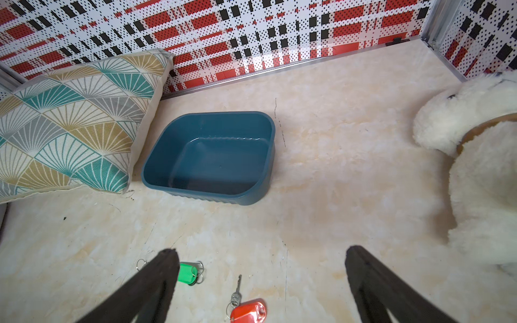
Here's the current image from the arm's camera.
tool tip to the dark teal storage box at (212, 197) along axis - 16 cm
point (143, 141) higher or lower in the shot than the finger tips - higher
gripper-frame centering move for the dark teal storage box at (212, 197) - left by 7 cm; down by 8 cm
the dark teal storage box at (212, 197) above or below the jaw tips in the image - above
